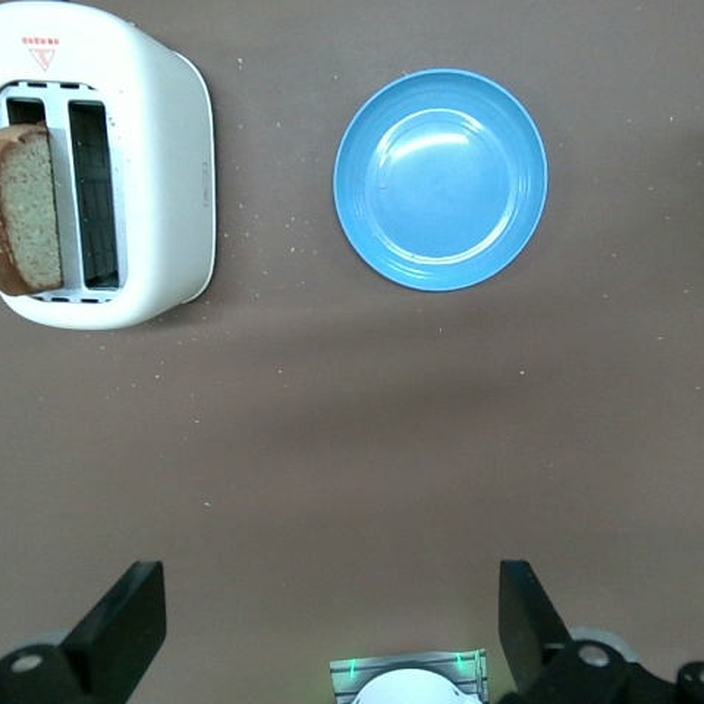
**width of the blue plate @ 442,162 more than 10 centimetres? Write 1 for yes and 0 for no.**
1

**Which side of the blue plate @ 442,162 is the toaster on in the image, left or right?**
Left

